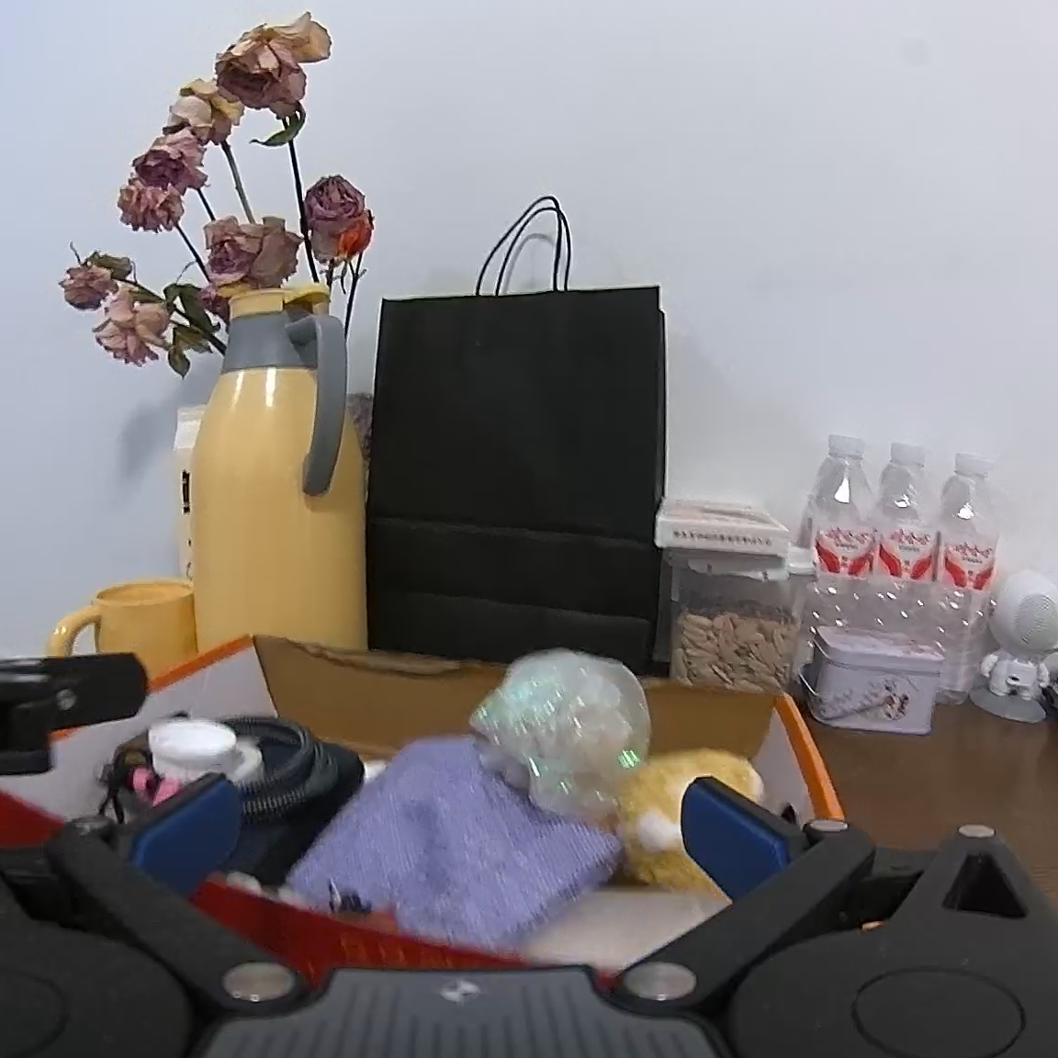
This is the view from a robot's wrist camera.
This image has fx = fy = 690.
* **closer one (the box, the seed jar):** box
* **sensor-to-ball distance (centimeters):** 24.1
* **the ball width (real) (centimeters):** 6.4
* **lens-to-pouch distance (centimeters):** 23.6
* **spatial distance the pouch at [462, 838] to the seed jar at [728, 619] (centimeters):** 33.7
